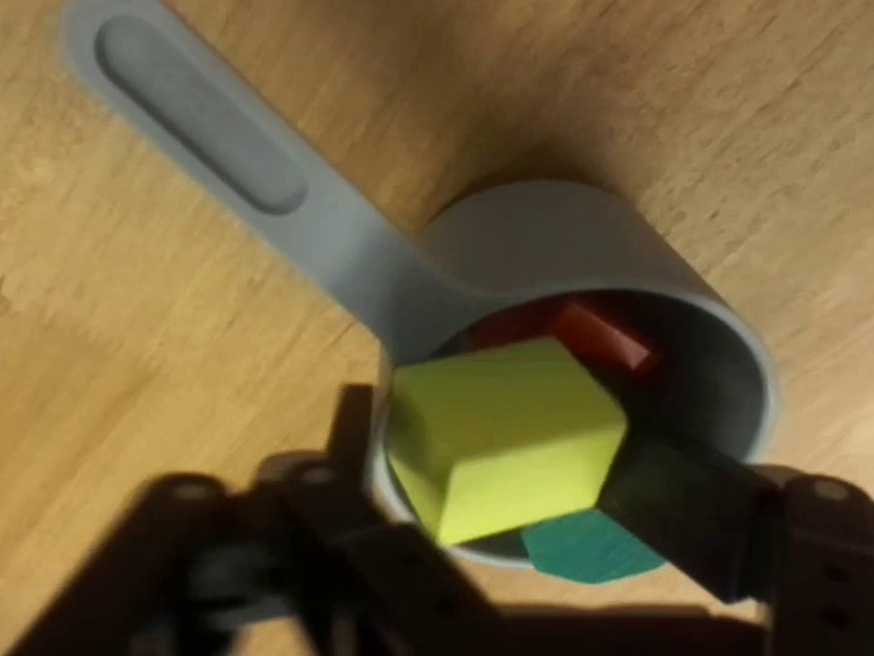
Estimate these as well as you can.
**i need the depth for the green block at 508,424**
0.147 meters

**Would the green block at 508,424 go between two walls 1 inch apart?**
no

